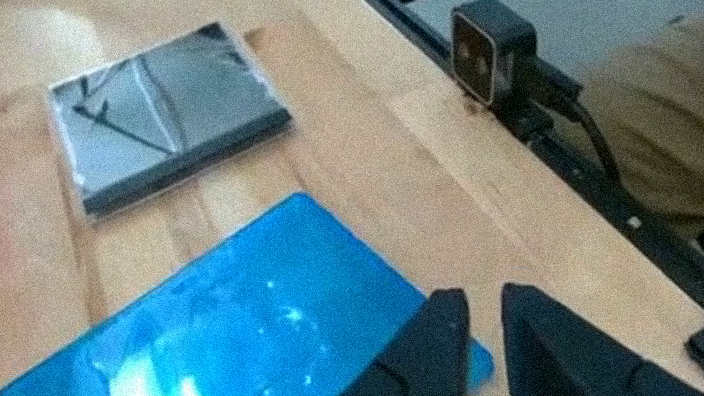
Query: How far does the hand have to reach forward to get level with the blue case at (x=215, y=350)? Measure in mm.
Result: 126 mm
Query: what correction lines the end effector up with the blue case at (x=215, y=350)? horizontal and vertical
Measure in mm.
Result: Left 97 mm, then down 97 mm
